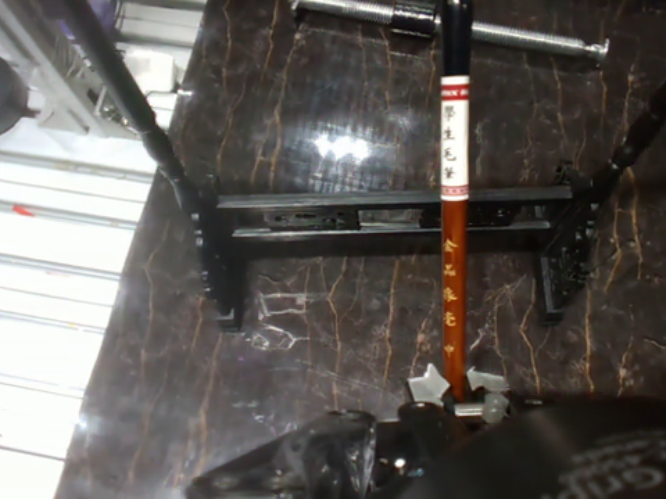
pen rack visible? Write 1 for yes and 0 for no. 1
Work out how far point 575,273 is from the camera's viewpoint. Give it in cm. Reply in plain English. The photo places point 575,273 at a depth of 40.9 cm.
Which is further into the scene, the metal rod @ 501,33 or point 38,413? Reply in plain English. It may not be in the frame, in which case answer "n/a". Of the two, the metal rod @ 501,33 and point 38,413, the farther is the metal rod @ 501,33.
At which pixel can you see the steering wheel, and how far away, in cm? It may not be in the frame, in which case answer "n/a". n/a
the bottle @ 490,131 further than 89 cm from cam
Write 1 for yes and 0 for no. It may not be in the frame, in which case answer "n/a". n/a
